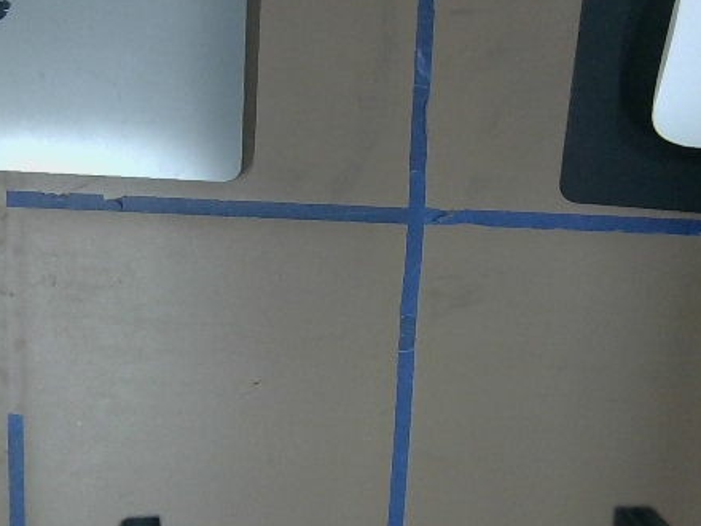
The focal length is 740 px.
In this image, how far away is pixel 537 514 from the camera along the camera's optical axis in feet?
1.58

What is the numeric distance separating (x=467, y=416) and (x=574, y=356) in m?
0.08

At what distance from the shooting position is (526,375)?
46.8cm

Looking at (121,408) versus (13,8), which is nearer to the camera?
(13,8)

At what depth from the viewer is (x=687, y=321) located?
46.4 cm

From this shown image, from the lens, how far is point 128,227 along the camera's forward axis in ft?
1.48

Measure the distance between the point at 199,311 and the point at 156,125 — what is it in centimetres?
11.6

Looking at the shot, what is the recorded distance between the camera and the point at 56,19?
0.42 metres

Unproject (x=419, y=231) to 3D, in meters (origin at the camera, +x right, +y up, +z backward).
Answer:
(0.042, 0.019, -0.453)

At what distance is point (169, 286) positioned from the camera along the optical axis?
45.7 centimetres

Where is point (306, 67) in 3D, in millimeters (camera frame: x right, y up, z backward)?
(-26, 115, -436)

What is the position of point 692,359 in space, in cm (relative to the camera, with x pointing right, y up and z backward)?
(21.3, -6.0, -46.8)

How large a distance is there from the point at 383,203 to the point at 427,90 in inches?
2.82

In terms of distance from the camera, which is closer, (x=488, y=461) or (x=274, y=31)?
(x=274, y=31)

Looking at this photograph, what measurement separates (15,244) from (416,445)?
281mm

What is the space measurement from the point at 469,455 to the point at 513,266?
12.4 cm

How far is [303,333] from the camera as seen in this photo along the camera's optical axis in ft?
1.52

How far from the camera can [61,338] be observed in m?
0.46

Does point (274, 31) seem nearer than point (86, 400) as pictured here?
Yes

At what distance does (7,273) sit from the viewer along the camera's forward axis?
0.45m
